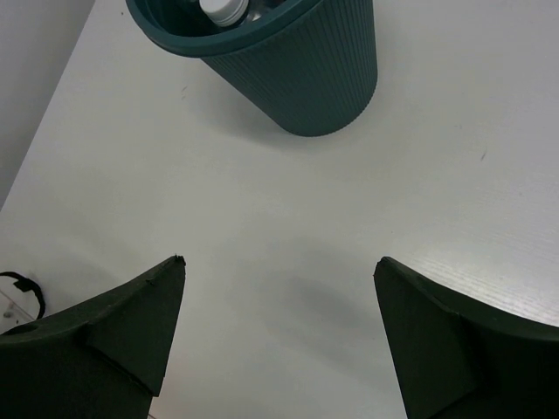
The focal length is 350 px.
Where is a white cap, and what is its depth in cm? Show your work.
Pixel: (218, 13)
Edges: (205, 13), (244, 13)
Span in pixels = 244 − 205 = 39 px
Physical span ≈ 3.3 cm
Depth = focal length × physical span ÷ span in pixels = 350 × 3.3 ÷ 39 = 29.6 cm
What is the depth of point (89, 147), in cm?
65.0
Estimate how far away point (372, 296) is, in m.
0.41
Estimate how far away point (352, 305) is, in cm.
41.4
